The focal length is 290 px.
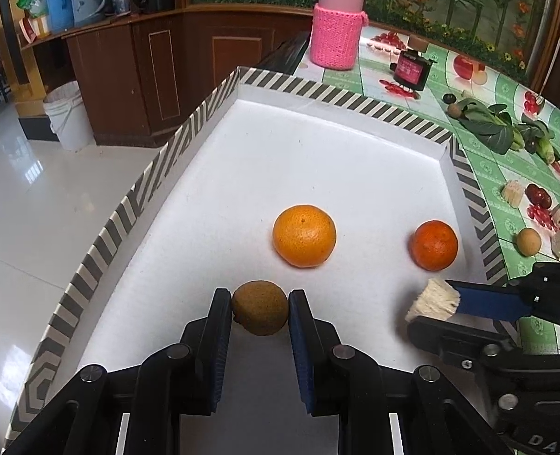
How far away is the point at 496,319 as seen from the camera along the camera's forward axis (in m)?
0.117

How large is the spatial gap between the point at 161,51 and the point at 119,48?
0.660 ft

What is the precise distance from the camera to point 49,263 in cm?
90.2

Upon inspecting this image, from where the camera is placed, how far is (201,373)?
7.2 centimetres

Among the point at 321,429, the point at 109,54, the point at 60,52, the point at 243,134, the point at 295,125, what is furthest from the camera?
the point at 60,52

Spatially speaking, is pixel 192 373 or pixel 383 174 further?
pixel 383 174

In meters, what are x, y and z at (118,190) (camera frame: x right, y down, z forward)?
(-0.762, -0.179, 1.190)

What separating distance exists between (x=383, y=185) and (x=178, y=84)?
135.8 centimetres

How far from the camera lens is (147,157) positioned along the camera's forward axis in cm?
134.9

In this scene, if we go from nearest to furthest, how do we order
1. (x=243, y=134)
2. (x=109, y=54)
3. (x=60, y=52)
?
(x=243, y=134) → (x=109, y=54) → (x=60, y=52)

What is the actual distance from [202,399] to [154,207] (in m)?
0.119

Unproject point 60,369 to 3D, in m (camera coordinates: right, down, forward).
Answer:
(-0.092, 0.061, 0.083)

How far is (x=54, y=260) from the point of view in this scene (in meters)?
0.914

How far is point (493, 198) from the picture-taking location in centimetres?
24.2

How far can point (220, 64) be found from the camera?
46.08 inches

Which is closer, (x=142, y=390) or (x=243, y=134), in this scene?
(x=142, y=390)

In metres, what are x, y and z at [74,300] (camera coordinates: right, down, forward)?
(-0.084, 0.030, 0.092)

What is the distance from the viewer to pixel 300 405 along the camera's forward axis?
11.3cm

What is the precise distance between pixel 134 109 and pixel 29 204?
768 mm

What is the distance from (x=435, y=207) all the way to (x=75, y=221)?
1343 millimetres

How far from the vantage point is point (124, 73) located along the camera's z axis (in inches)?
41.22

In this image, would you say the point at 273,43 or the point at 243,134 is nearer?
the point at 243,134

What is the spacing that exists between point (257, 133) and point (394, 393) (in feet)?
0.692
